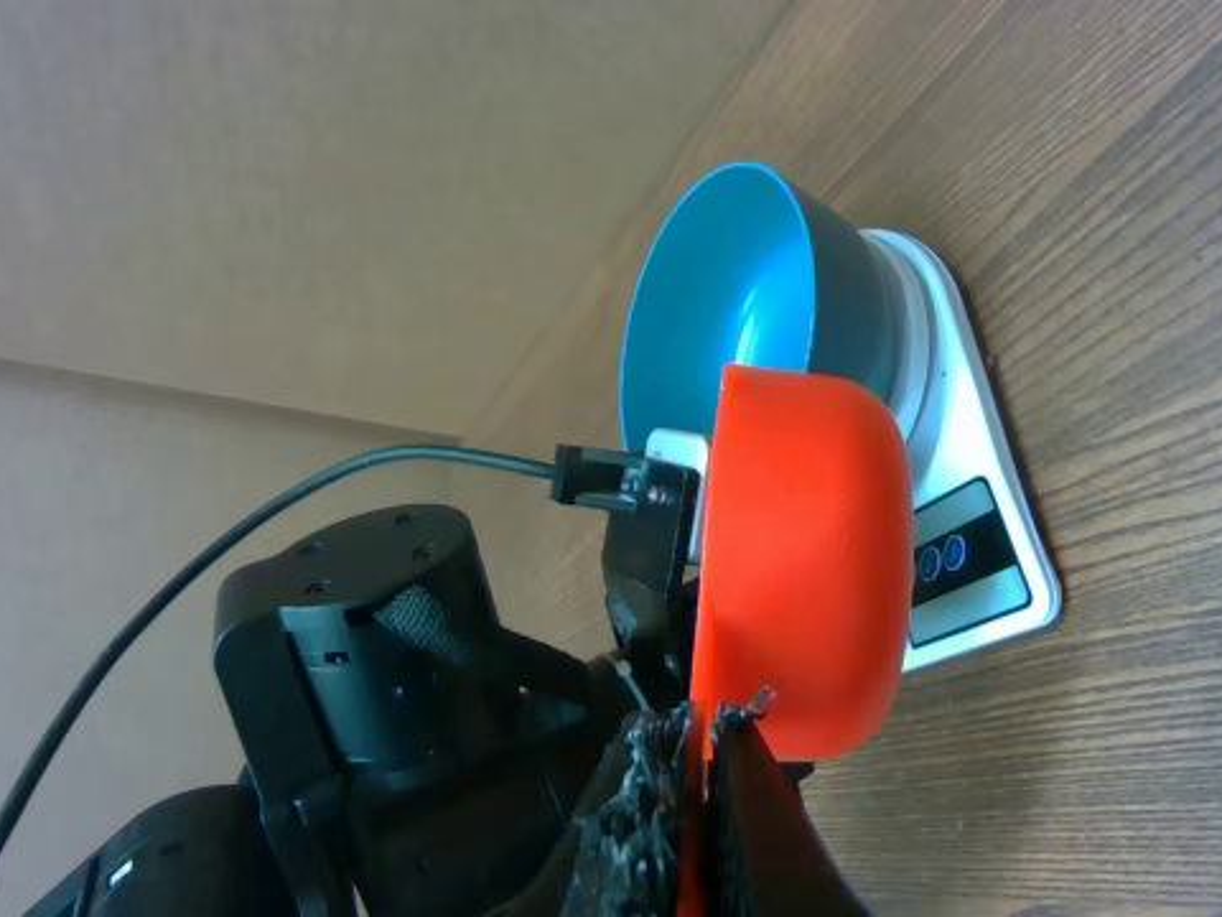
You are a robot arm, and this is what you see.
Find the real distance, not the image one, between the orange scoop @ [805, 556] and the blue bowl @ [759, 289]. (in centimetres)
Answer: My estimate is 34.5 centimetres.
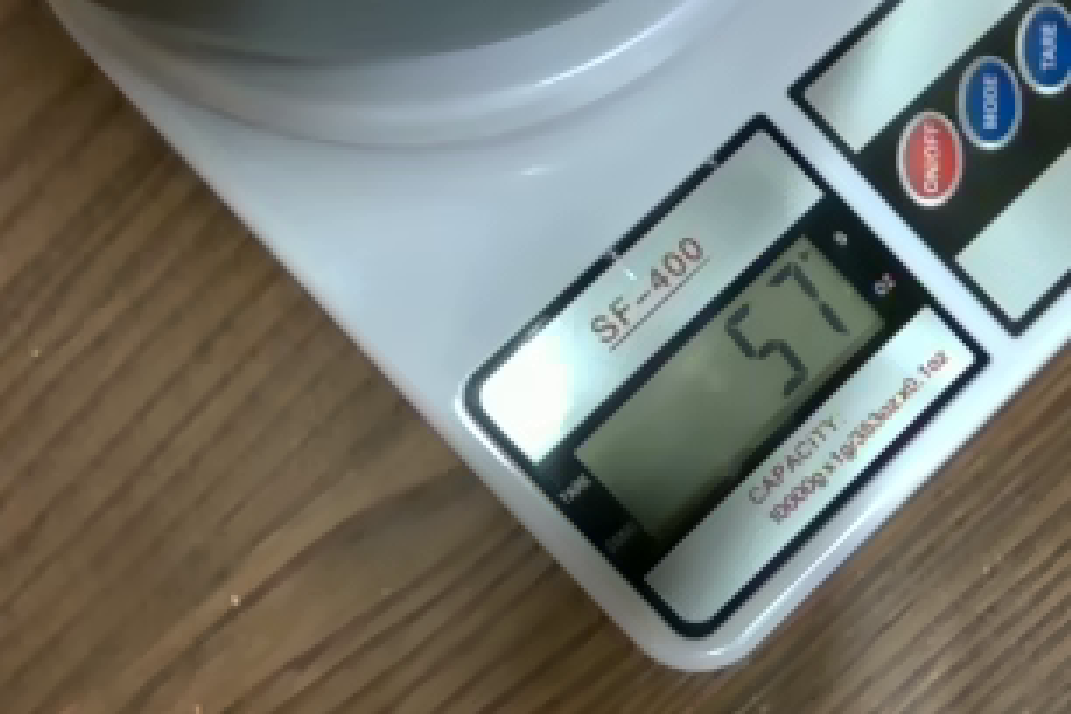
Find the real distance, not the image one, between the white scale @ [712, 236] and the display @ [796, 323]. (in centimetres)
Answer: My estimate is 1.9 centimetres.
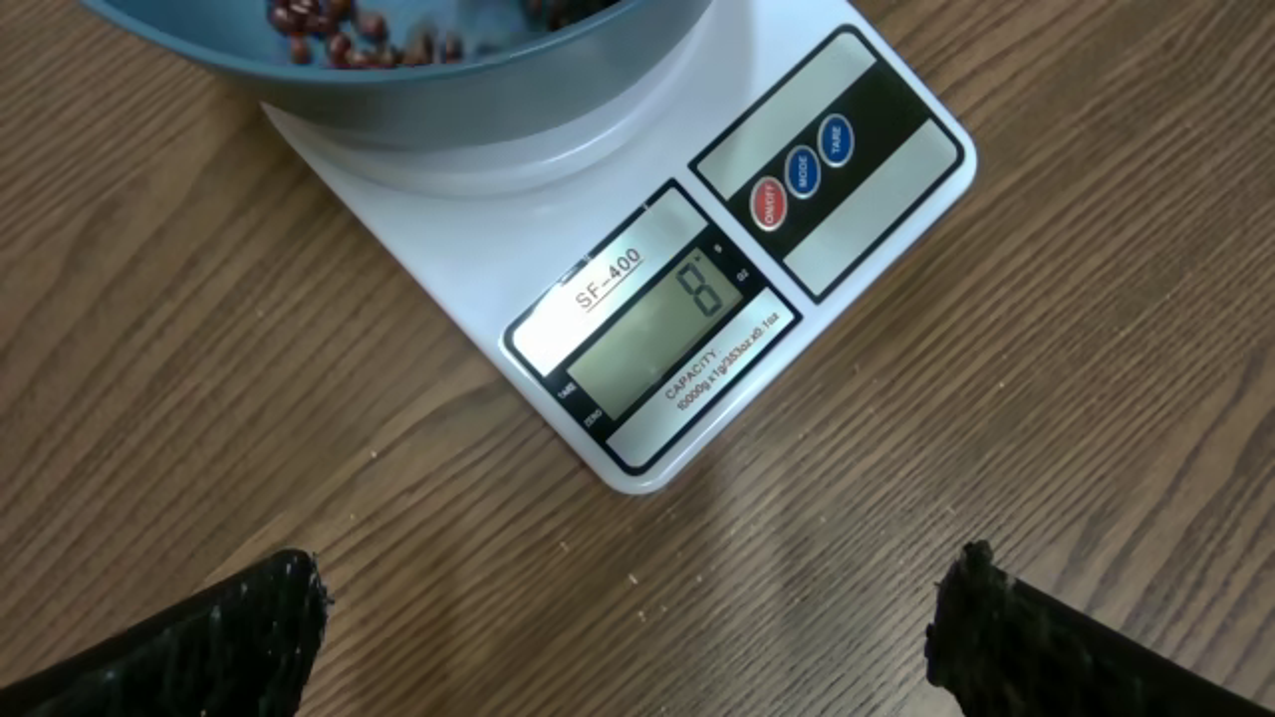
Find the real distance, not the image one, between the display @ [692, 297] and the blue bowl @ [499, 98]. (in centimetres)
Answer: My estimate is 8.0 centimetres.
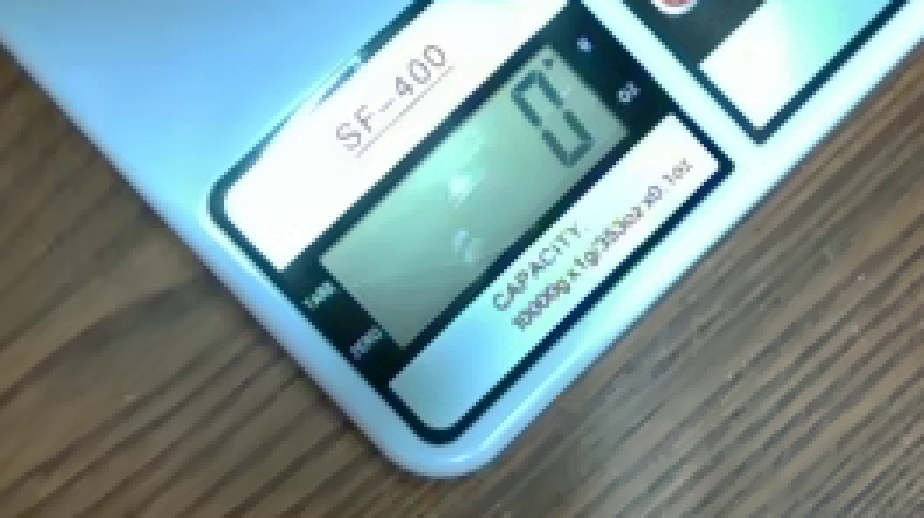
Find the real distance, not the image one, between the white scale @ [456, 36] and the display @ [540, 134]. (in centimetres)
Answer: My estimate is 2.1 centimetres.
